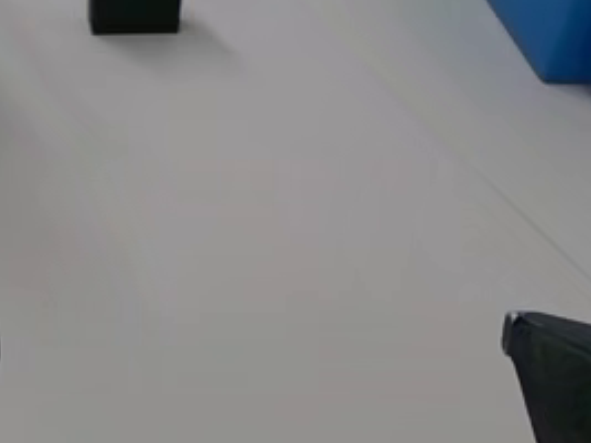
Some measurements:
**Find the distance between pixel (113, 60) and the camera. (Unit: centimeters) Answer in a sentence.**
I'd say 39.1 centimetres.

**How far is pixel (71, 7) from me, looking through this camera? (Unit: centimeters) Answer in a sentence.**
The camera is 41.8 centimetres from pixel (71, 7).

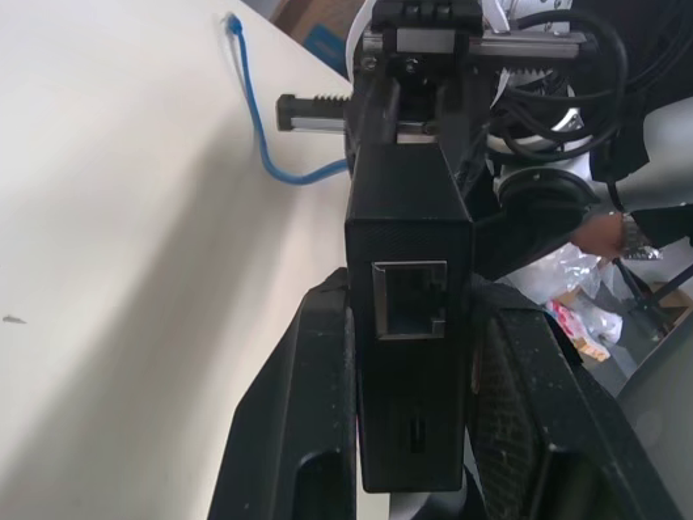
**Find the distance between pixel (147, 372) and the camera. (Unit: centimeters) Answer in a sentence.**
I'd say 22.8 centimetres.

**How far is pixel (278, 274) from me, looking through this camera? (Unit: centimeters) Answer in a sentence.**
The camera is 33.0 centimetres from pixel (278, 274).

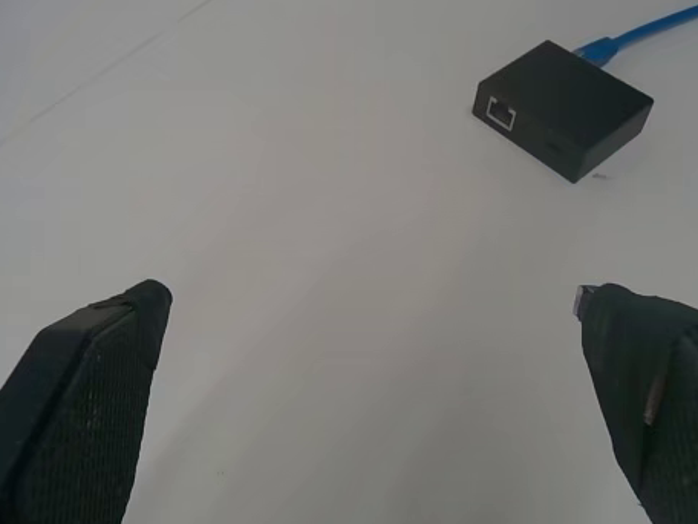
**Find the distance between pixel (375, 320) and the camera. (Unit: centimeters) Answer in a sentence.**
I'd say 20.3 centimetres.

**How far is pixel (120, 92) from me, looking through this camera? (Unit: centimeters) Answer in a sentence.**
The camera is 28.4 centimetres from pixel (120, 92).

